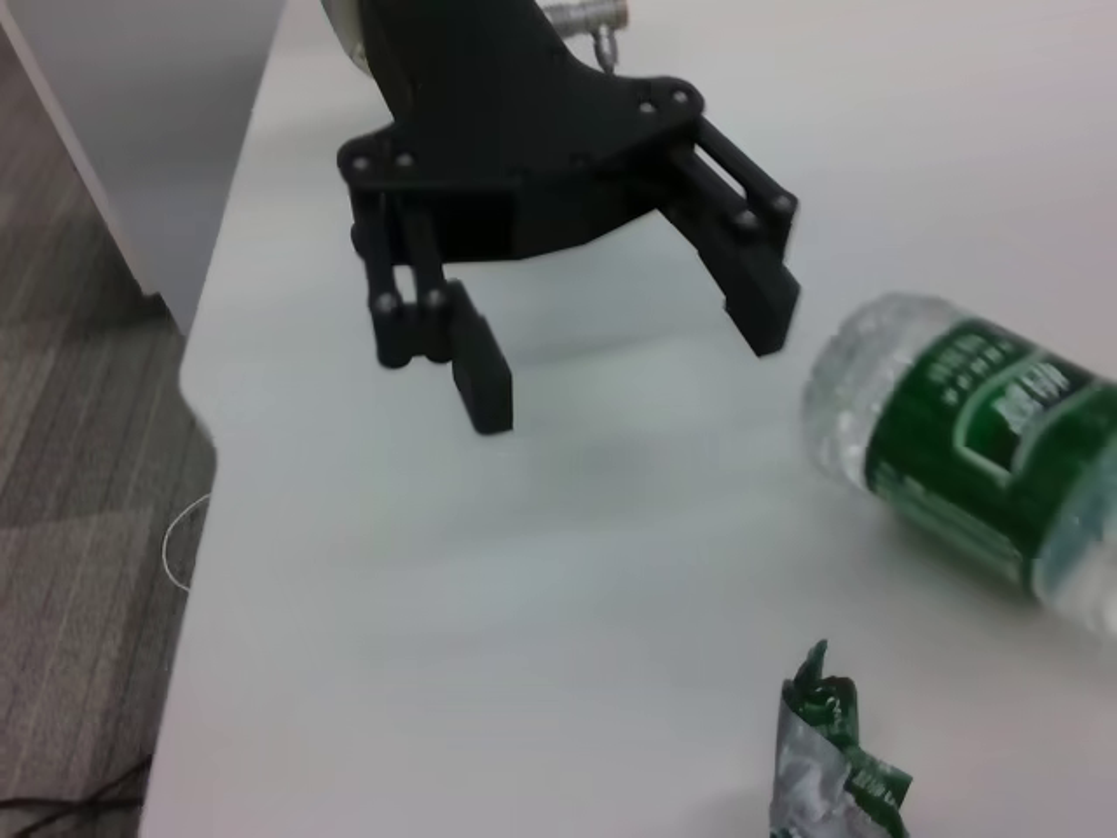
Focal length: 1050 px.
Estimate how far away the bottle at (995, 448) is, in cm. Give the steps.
True span ≈ 5.5 cm
Edge pixels: (944, 536), (1052, 355)
Apparent span = √((1052 − 944)² + (536 − 355)²) = 211 px
Distance = focal length × true span ÷ apparent span = 1050 × 5.5 ÷ 211 = 27.4 cm
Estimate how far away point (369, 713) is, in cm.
30.3
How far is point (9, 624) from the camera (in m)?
1.355
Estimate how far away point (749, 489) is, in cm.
34.0
